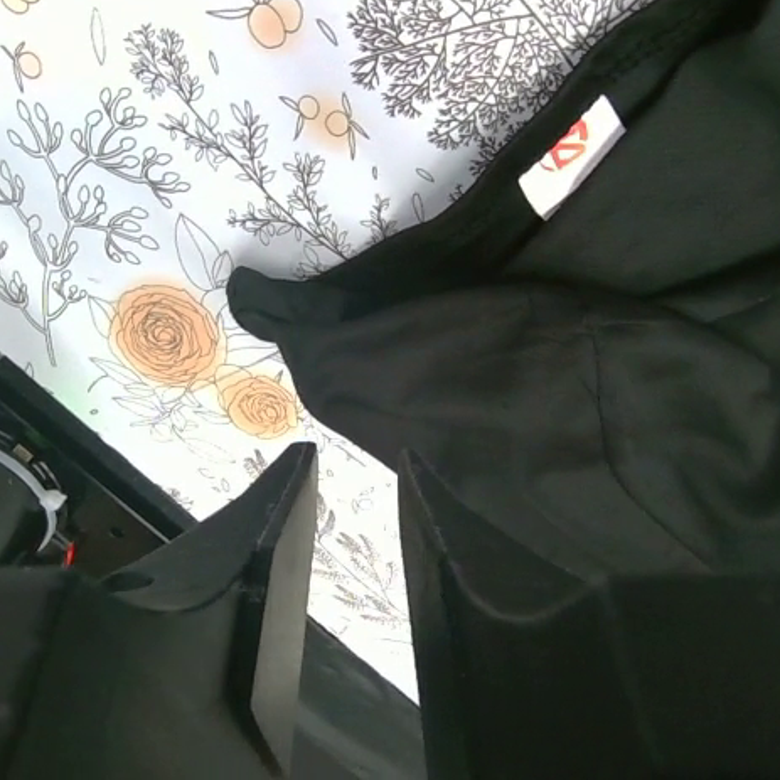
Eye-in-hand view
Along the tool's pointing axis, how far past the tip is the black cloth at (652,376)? About 4.8cm.
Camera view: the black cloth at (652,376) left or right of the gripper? I'm going with right.
